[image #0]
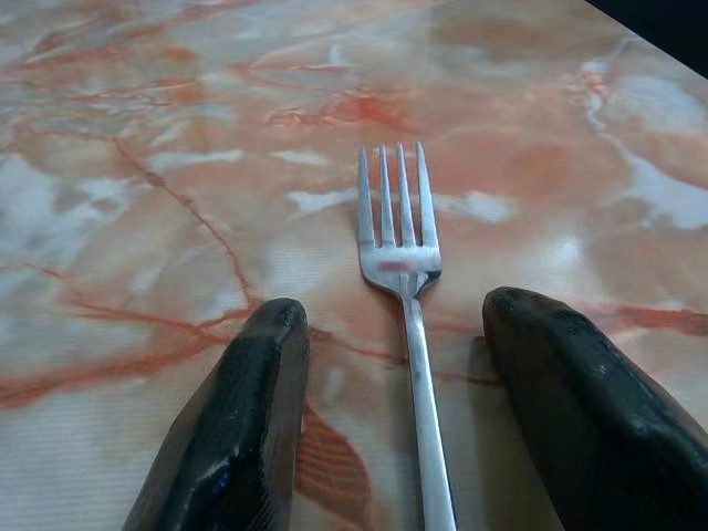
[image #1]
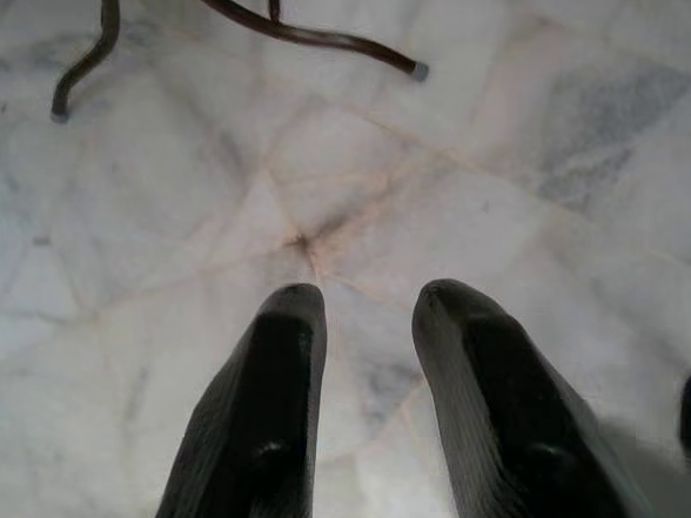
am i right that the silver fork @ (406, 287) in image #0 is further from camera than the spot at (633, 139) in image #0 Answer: Nope
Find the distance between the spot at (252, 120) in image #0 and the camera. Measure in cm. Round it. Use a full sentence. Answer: The estimated depth of the spot at (252, 120) in image #0 from the camera is 20 centimeters.
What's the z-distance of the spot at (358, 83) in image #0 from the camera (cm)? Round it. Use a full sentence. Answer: The distance from the camera to the spot at (358, 83) in image #0 is 22 centimeters.
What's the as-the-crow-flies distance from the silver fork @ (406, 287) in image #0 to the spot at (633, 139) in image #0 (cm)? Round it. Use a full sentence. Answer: The silver fork @ (406, 287) in image #0 and the spot at (633, 139) in image #0 sit about 12 centimeters from each other.
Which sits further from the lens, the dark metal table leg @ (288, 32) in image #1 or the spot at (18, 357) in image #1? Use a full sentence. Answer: Of the spot at (18, 357) in image #1 and the dark metal table leg @ (288, 32) in image #1, the more remote from the camera is the spot at (18, 357) in image #1.
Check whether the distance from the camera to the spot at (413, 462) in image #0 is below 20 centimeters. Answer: Yep
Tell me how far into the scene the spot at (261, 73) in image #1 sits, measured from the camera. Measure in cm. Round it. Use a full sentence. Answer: The distance from the camera to the spot at (261, 73) in image #1 is 83 centimeters.
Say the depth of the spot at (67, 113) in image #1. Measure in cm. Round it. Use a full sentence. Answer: The photo places the spot at (67, 113) in image #1 at a depth of 87 centimeters.
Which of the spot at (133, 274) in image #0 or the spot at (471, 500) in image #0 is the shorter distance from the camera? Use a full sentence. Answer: Of the spot at (133, 274) in image #0 and the spot at (471, 500) in image #0, nearest the camera position is the spot at (471, 500) in image #0.
